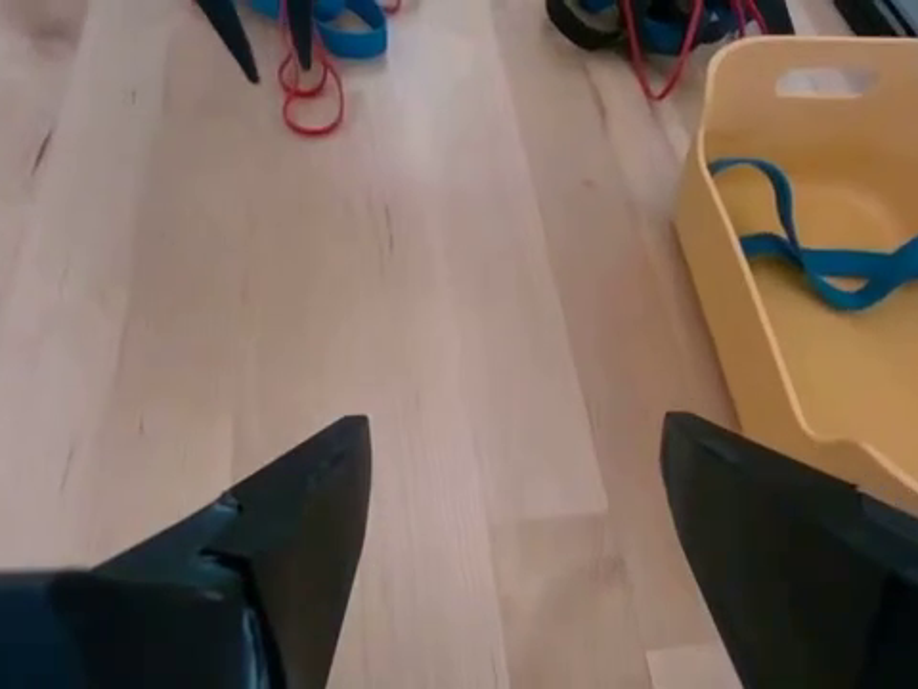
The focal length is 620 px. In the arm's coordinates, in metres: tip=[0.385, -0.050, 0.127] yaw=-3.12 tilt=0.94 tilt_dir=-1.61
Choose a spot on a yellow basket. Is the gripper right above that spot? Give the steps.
Yellow basket: at (903, 393)
Going straight down, the gripper lands at: (449, 597)
Offset right in the image ≈ 0.198 m
Offset up in the image ≈ 0.085 m
Image right, in the arm's axes = (cos(yaw), sin(yaw)) = (cos(-3.12), sin(-3.12)) = (-1.000, -0.022)
Image up, in the arm's axes = (-sin(yaw), cos(yaw)) = (0.022, -1.000)
Move = offset right × image right + offset up × image up = 0.198 × (-1.000, -0.022) + 0.085 × (0.022, -1.000) = (-0.196, -0.089) m
New position = tip + move = (0.385, -0.050) + (-0.196, -0.089) = (0.189, -0.139) m
Length of the move = √((-0.196)² + (-0.089)²) = 0.215 m
Lined up (within 0.02 m)? 0.215 ≥ 0.02, so no
